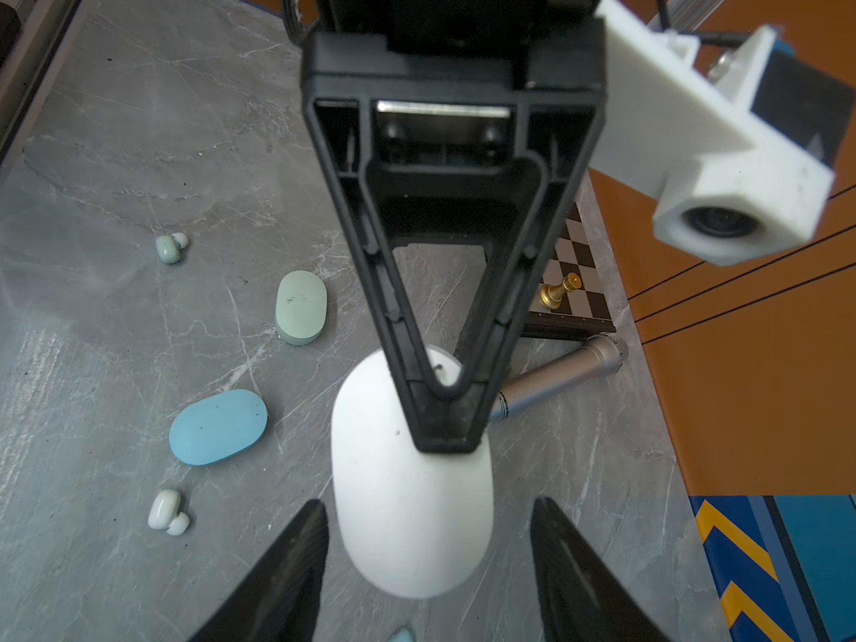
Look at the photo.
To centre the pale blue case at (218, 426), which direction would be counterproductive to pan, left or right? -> right
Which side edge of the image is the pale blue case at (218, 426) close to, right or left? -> left
